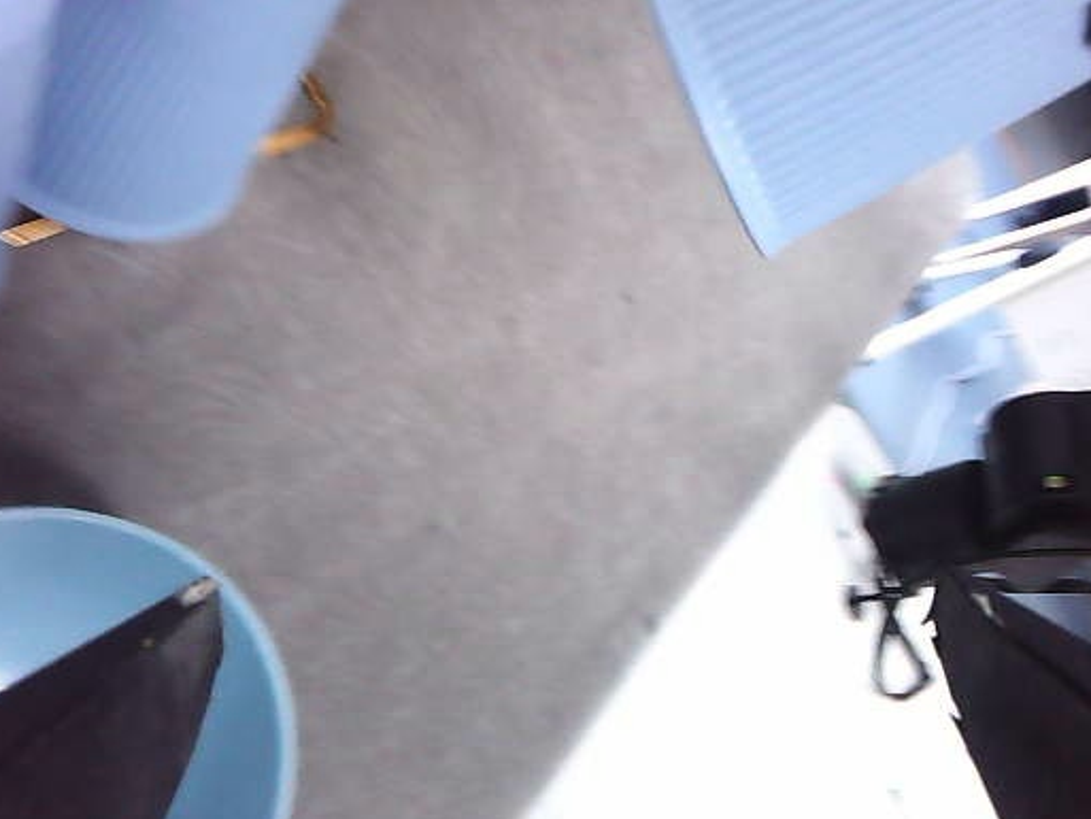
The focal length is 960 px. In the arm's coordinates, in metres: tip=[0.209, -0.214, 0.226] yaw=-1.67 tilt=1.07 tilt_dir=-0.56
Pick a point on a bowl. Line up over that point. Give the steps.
Bowl: pixel (254, 732)
Going straight down, the gripper lands at: (84, 798)
Gap right in the image ≈ 0.024 m
Gap up in the image ≈ 0.012 m
Image right, in the arm's axes = (cos(yaw), sin(yaw)) = (cos(-1.67), sin(-1.67)) = (-0.099, -0.995)
Image up, in the arm's axes = (-sin(yaw), cos(yaw)) = (0.995, -0.099)
Move = gap right · image right + gap up · image up = 0.024 · (-0.099, -0.995) + 0.012 · (0.995, -0.099) = (0.010, -0.025) m
New position = tip + move = (0.209, -0.214) + (0.010, -0.025) = (0.219, -0.239) m
Length of the move = √(0.010² + (-0.025)²) = 0.027 m
Lined up to begin with (within 0.02 m)? 0.027 ≥ 0.02, so no
